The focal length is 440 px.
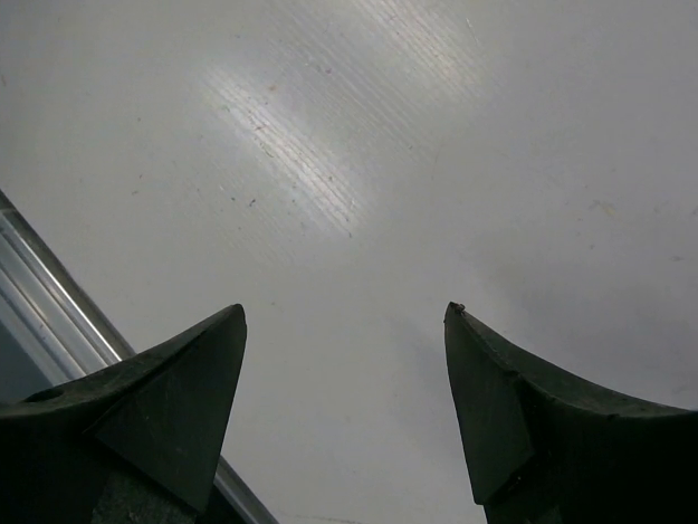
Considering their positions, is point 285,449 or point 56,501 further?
point 285,449

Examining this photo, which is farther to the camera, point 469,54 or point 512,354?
point 469,54

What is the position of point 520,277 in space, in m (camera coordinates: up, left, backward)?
(-0.009, -0.103, -0.261)

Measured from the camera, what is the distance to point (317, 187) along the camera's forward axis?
11.66 inches

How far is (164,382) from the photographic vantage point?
9.0cm

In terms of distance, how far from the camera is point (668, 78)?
0.718 feet

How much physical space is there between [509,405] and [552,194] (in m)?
0.196

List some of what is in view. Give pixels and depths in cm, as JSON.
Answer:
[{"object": "pale rail", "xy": [20, 280], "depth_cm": 41.5}]

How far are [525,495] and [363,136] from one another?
238 millimetres

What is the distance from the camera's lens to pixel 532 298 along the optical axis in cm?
26.0

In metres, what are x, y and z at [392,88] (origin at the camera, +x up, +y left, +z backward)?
(0.106, -0.027, -0.268)

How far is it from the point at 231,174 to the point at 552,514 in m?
0.294

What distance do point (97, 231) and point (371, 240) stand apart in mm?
242

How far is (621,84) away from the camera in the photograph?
8.90 inches

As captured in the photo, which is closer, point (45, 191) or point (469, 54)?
point (469, 54)

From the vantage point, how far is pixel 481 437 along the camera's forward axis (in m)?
0.102

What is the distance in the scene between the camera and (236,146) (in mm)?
313

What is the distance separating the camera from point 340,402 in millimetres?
320
